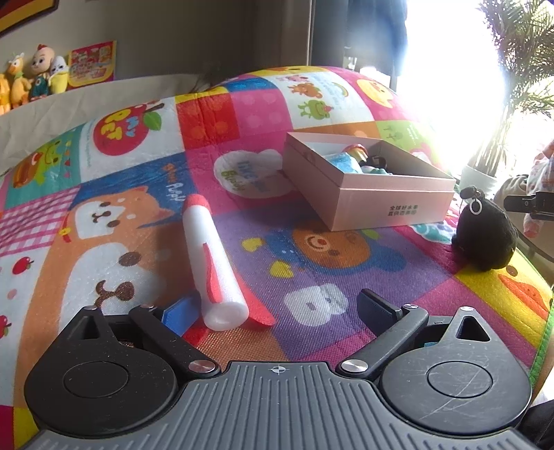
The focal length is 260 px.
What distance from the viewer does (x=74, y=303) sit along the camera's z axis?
152 millimetres

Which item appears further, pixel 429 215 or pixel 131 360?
pixel 429 215

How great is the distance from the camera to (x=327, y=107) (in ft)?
1.547

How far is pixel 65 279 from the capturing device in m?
0.171

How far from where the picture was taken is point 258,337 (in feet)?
0.515

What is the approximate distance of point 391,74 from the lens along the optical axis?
4.600 feet

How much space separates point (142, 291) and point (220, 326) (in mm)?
75

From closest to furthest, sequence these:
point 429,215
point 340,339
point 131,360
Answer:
point 131,360
point 340,339
point 429,215

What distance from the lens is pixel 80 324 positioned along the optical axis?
0.233 feet

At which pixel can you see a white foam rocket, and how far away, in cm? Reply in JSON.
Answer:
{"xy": [214, 263], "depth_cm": 17.2}

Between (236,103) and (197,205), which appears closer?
(197,205)

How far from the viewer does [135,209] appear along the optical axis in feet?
0.934

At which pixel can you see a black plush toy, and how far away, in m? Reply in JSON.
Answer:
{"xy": [484, 236], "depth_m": 0.218}

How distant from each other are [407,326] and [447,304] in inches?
6.05

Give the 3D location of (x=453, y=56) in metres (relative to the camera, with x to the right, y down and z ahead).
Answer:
(1.497, -1.473, 1.454)

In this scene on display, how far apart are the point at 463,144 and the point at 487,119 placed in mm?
543

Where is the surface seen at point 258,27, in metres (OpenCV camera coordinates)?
(-0.083, -0.830, 0.829)

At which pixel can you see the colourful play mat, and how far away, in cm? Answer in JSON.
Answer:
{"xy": [311, 110], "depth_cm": 45.9}

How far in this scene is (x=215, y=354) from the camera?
142 mm

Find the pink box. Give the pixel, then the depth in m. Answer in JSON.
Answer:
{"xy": [392, 208], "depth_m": 0.281}

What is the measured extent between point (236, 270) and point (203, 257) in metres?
0.041
